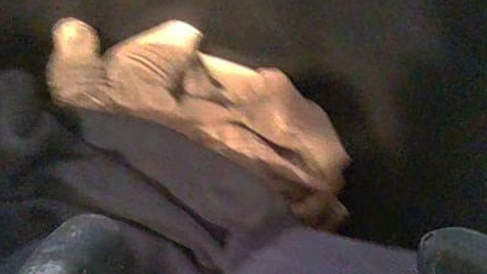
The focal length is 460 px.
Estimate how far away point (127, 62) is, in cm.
28.4
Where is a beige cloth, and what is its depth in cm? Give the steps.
Location: (245, 112)
Opposite edges: (52, 30), (342, 169)
Apparent size = sqrt((342 - 52)**2 + (169 - 30)**2) = 322 px
Real size ~ 19.8 cm
Depth = focal length * real size / apparent size = 460 * 19.8 / 322 = 28.3 cm
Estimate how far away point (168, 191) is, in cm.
25.7
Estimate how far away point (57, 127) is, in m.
0.257
